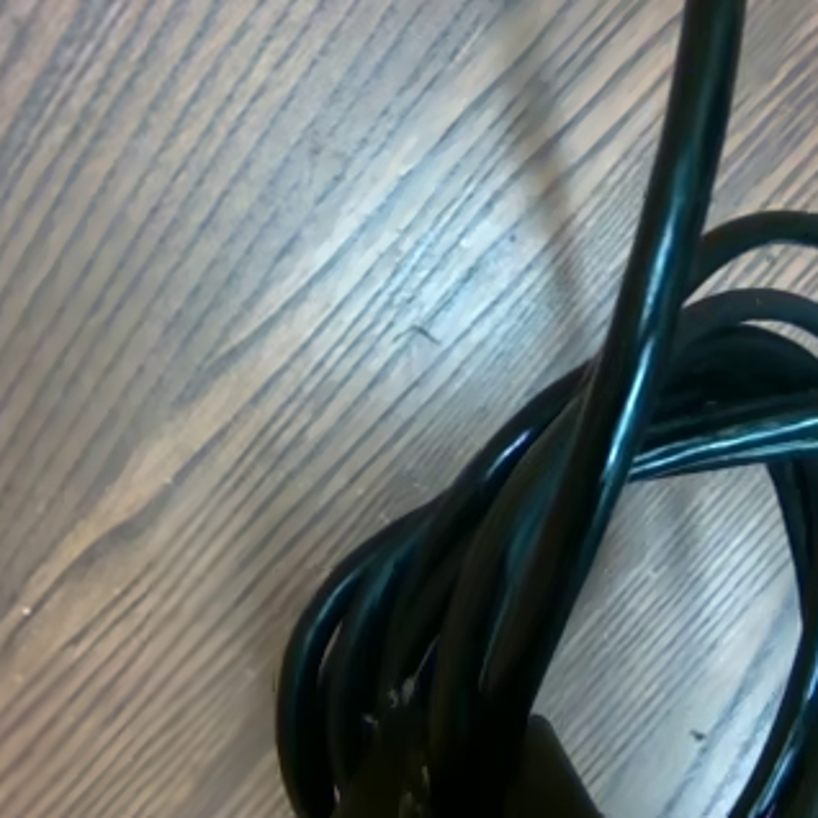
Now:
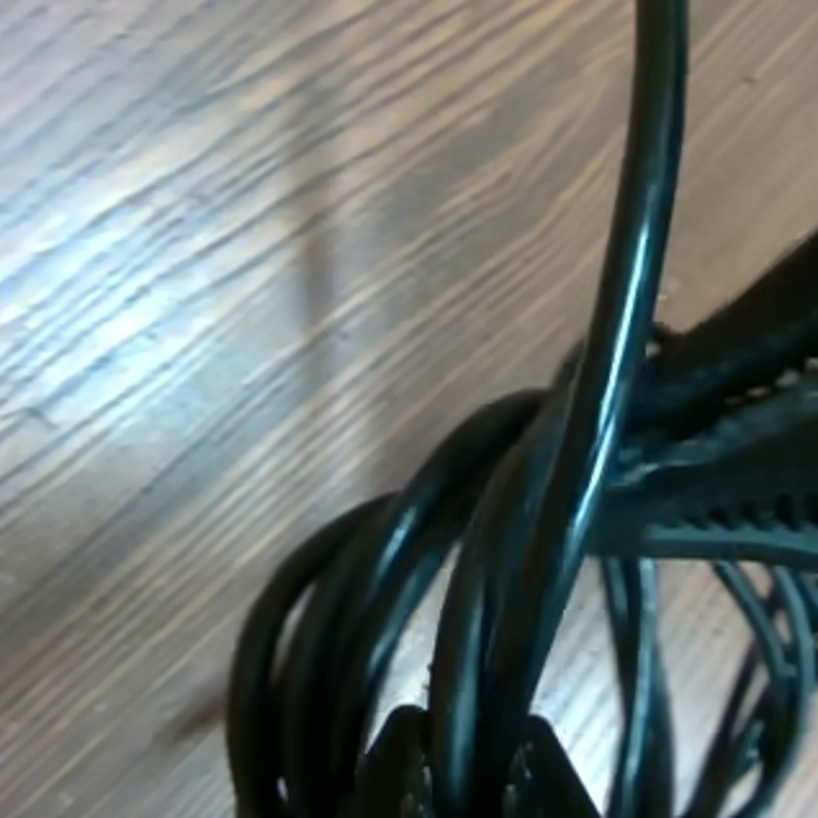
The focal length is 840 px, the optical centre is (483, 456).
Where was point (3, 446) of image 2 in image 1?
[398, 365]
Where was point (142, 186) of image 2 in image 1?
[483, 88]
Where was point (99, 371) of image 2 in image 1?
[469, 282]
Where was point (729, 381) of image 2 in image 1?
moved
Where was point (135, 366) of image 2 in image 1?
[502, 271]
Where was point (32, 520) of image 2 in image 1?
[432, 432]
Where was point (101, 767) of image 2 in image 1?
hidden
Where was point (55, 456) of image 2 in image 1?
[443, 369]
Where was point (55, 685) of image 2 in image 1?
hidden
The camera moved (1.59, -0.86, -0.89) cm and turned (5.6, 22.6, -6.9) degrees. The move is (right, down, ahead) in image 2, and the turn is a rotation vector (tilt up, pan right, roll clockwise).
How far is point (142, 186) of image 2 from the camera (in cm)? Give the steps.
Same point in image 1: (483, 88)
Lens distortion: small
With the camera's turn undone = (483, 88) rotated by (-5.6, -22.6, 6.9) degrees = (184, 143)
Parallax in y = 143 - 186 = -43 px
Pixels from centre = 143 - 456 = -313 px
Depth = (focal length · move down - pixels from centre · move ahead) / parallax = (840 · (-0.86) - (-313) · (-0.89)) / (-43) = (-722.4 - 278.57) / (-43) = -1000.97 / (-43) = 23.3 cm
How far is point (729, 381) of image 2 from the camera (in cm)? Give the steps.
Same point in image 1: it moved, so can't triangulate
Depth by eye ≈ 12.3 cm
